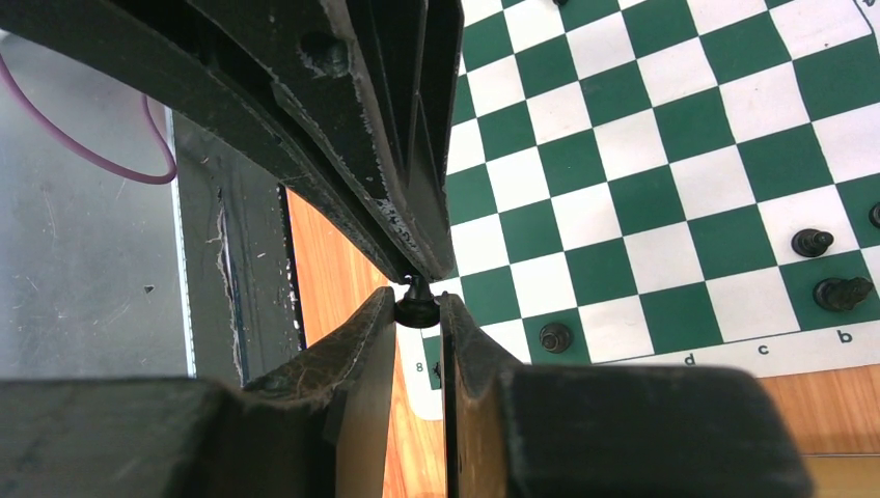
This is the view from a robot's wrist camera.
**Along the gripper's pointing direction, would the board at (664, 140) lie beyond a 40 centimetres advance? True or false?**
False

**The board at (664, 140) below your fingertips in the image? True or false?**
False

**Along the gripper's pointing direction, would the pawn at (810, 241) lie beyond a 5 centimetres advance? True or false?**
True

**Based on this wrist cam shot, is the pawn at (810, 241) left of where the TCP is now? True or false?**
False

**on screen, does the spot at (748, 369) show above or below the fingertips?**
Below

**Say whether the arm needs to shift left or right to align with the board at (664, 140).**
Right

